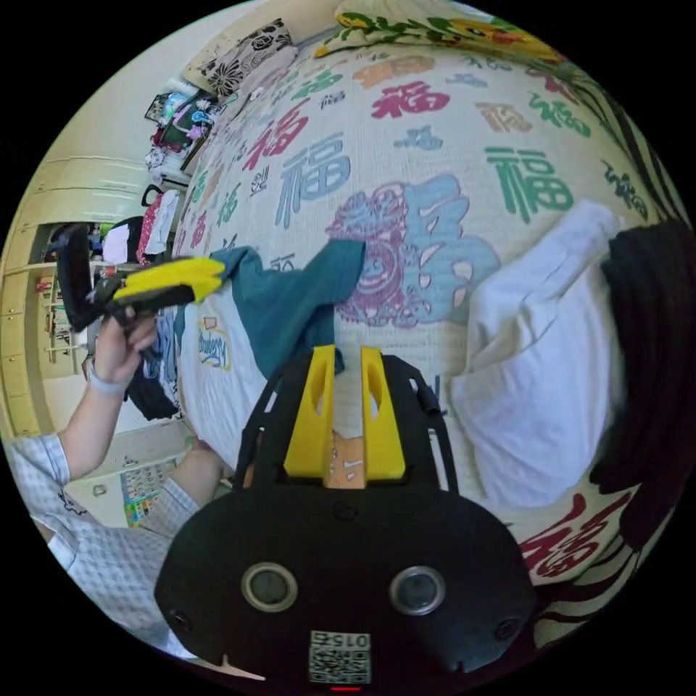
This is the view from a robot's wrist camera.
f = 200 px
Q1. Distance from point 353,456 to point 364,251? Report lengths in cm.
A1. approx 22.5 centimeters

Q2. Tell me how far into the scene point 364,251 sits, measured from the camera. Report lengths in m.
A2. It's roughly 0.194 meters from the lens.

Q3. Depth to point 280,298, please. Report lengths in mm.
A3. Roughly 242 millimeters.

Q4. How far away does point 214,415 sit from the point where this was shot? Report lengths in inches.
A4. 16.9 inches, roughly.

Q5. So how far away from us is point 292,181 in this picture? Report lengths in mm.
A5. 243 millimeters.

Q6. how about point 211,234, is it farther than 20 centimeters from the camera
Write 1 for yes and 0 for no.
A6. 1

